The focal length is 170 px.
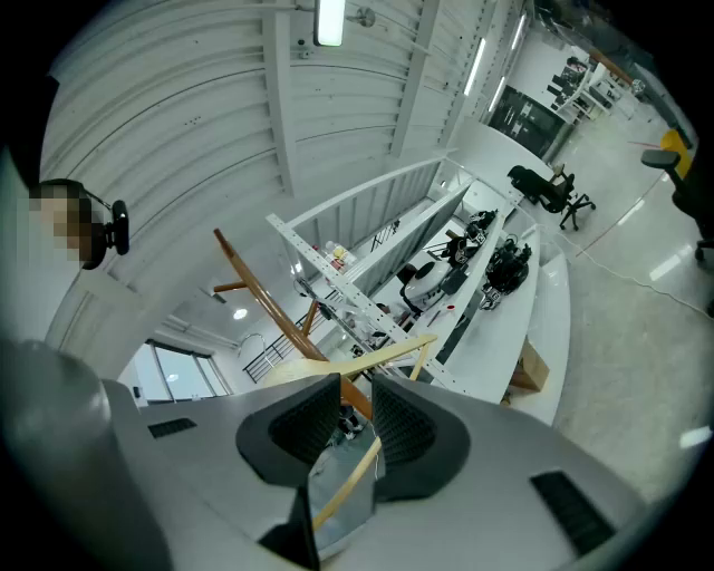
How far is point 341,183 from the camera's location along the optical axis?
215.7cm

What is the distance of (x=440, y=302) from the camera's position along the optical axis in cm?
99.3

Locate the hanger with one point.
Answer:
[373, 357]

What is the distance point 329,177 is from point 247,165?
1063 mm

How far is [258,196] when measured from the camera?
55.56 inches

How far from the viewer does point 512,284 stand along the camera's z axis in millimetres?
980

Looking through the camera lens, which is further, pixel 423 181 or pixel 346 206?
pixel 423 181

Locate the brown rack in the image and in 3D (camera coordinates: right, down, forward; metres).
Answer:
(262, 296), at (-0.230, 0.024, 0.378)

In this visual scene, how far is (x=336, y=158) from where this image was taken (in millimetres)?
1765

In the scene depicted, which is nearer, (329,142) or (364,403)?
(364,403)

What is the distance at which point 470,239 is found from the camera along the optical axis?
1.160m

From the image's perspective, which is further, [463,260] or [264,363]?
[264,363]

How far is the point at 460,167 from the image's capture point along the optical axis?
1.576 meters

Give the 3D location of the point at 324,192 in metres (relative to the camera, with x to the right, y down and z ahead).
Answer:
(-0.444, -1.248, 2.046)

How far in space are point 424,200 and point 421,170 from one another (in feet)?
2.332

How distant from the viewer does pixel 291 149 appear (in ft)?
3.705

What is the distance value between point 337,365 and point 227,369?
5837 mm

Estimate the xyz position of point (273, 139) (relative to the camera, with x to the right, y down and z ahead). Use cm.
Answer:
(-73.3, -128.5, 110.9)

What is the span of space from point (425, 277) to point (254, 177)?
1694 mm
